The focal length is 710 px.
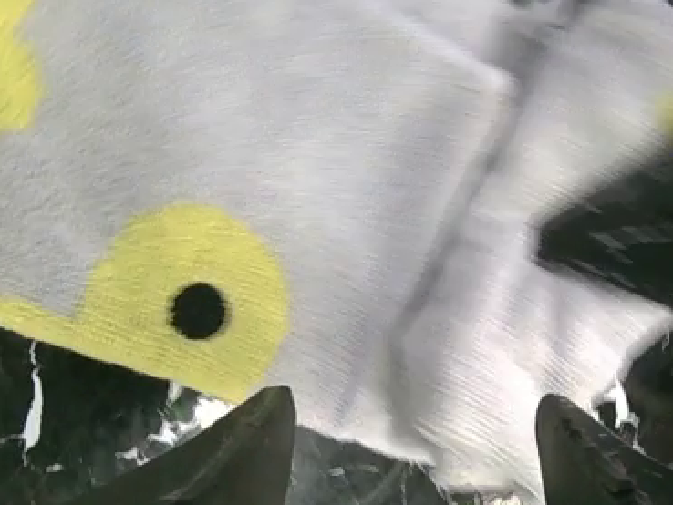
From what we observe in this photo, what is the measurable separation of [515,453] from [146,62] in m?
0.134

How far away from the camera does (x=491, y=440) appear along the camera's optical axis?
18.3 cm

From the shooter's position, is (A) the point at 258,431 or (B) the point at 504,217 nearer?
(A) the point at 258,431

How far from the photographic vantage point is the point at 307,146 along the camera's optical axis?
19.0 centimetres

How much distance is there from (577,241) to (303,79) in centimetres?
8.2

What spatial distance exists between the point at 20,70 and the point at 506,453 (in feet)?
0.483

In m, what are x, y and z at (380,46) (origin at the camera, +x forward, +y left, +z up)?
(0.193, -0.012, 0.054)

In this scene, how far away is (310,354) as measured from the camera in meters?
0.195

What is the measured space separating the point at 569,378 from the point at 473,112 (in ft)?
0.254

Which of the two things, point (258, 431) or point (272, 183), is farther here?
point (272, 183)

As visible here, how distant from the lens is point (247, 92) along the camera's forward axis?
18.5cm

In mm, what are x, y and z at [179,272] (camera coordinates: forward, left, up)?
(181, 38, -5)

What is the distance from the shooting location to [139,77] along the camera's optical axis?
0.579 ft

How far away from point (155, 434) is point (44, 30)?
0.099 m

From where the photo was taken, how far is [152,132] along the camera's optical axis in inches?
7.01

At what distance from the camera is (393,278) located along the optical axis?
7.79 inches

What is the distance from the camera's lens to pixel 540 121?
190mm

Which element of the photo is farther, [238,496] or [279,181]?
[279,181]

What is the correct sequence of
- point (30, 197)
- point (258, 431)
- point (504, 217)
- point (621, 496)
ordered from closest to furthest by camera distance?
point (621, 496) → point (258, 431) → point (30, 197) → point (504, 217)

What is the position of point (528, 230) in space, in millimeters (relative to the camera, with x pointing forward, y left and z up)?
(188, -51, 6)

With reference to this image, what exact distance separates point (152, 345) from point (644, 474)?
0.124 meters

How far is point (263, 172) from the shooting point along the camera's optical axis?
18.8 cm

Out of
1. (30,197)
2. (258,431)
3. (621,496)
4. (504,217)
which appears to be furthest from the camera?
(504,217)
